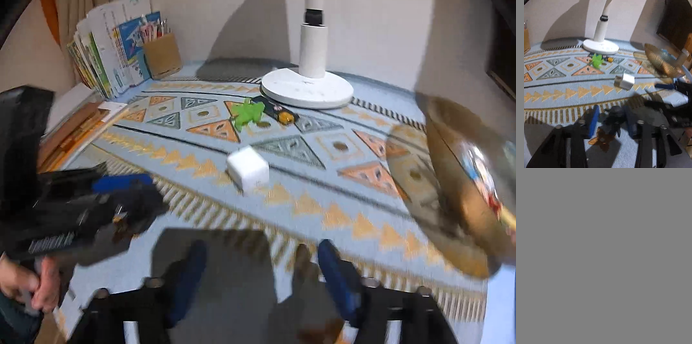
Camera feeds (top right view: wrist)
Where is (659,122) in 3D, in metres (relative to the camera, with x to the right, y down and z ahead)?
(0.119, 0.088, 0.139)

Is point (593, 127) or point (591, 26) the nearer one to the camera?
point (593, 127)

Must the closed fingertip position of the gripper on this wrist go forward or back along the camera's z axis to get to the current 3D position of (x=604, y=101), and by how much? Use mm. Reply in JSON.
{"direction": "forward", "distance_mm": 22}

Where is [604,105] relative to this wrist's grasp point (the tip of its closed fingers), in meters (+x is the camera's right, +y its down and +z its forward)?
(-0.010, 0.001, 0.015)

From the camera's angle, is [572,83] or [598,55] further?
[598,55]

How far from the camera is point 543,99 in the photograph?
116 mm

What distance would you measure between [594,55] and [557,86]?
133 millimetres

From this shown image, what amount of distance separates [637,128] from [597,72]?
165 mm

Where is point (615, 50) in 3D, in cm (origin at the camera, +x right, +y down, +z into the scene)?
(3.0, -13.6, 29.8)

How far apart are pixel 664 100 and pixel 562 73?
0.963ft

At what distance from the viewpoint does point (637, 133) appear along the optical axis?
0.204ft

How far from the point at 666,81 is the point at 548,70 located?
42.0 cm

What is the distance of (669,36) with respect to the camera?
0.33 m

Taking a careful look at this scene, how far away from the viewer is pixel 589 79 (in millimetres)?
179

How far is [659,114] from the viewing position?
154 mm

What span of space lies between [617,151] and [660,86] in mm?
174

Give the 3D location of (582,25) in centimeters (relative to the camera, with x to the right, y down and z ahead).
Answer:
(-12.7, -28.9, 29.5)

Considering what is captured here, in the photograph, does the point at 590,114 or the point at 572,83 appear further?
the point at 572,83

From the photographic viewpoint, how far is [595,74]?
19.6cm

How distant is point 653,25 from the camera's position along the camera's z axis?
1.174 feet

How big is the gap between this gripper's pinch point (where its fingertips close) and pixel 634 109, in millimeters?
57

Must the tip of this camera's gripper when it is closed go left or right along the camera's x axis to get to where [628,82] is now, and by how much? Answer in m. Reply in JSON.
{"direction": "right", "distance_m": 0.041}

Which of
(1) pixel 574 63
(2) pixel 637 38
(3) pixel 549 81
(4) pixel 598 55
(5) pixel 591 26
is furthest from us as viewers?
(2) pixel 637 38

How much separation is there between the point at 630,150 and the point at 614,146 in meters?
0.03

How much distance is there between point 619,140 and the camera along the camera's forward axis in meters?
0.10

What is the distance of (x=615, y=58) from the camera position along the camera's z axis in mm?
282

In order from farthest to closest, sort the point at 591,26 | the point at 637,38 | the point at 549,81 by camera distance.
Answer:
the point at 637,38, the point at 591,26, the point at 549,81
